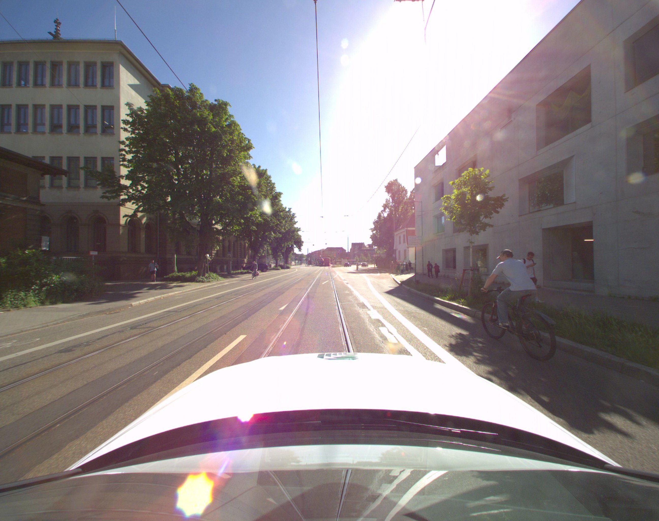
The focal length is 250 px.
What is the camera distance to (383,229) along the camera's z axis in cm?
6601

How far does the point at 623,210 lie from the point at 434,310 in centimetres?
849

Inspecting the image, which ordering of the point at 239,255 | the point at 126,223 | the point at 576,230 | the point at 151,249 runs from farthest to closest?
the point at 239,255, the point at 151,249, the point at 126,223, the point at 576,230

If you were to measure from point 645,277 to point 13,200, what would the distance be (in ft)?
95.8

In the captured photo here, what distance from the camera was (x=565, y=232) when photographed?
12791 millimetres

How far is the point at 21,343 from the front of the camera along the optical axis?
529 centimetres

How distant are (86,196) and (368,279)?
24.9m

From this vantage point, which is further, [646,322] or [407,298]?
[407,298]

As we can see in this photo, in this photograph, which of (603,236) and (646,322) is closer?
(646,322)

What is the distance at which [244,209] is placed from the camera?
64.9 feet

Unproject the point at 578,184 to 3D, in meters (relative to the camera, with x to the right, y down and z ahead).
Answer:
(10.80, -3.25, 10.92)

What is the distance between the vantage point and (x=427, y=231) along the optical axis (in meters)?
28.1

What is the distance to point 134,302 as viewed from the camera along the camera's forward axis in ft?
34.6

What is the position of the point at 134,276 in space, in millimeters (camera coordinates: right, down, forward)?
(-17562, 1487, 21678)

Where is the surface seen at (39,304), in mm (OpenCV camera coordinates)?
(-10865, 1649, 9086)

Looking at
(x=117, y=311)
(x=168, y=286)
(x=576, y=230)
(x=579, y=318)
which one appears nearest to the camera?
(x=579, y=318)

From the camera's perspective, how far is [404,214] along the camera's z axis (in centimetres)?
7029

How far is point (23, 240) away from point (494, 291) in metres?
19.5

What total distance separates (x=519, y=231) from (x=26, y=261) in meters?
23.1

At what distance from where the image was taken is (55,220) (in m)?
20.4

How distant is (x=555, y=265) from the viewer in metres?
12.7

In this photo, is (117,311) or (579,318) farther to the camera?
(117,311)

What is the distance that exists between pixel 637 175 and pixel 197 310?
18581mm
